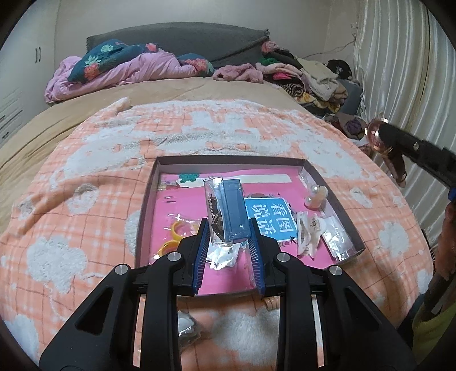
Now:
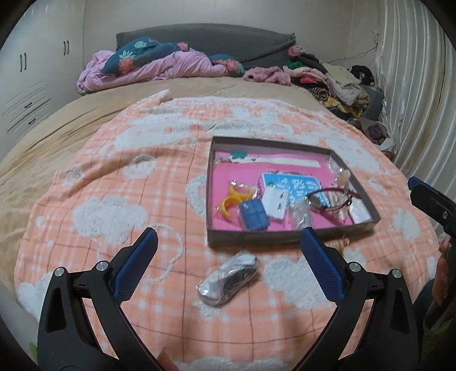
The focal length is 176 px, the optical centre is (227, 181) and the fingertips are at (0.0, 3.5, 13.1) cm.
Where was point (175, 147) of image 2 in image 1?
[117, 173]
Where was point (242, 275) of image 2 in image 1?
[181, 342]
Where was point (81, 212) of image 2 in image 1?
[33, 254]
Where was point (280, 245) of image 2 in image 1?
[232, 299]
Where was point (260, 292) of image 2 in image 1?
[209, 351]
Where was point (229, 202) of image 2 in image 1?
[169, 246]
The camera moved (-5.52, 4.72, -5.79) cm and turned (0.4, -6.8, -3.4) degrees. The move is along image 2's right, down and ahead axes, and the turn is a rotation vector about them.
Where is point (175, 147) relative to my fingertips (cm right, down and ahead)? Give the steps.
Same point in image 1: (117, 173)
Lens distortion: too large to triangulate
Depth by eye: about 35.1 cm
Right of the camera: about -10.8 cm
Down from the camera: about -7.1 cm
Offset = (right, down, depth) - fingertips = (-10.8, -7.1, 35.1) - (0.0, 3.5, 13.1) = (-10.8, -10.6, 22.0) cm
Between the fingers? no
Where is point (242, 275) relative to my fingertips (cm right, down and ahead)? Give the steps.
Same point in image 1: (181, 342)
Lens distortion: too large to triangulate
Depth by eye: about 17.4 cm
Right of the camera: about 1.7 cm
Down from the camera: about 10.3 cm
Offset = (right, down, depth) - fingertips = (1.7, 10.3, 17.4) - (0.0, 3.5, 13.1) = (1.7, 6.8, 4.3) cm
Between the fingers? no
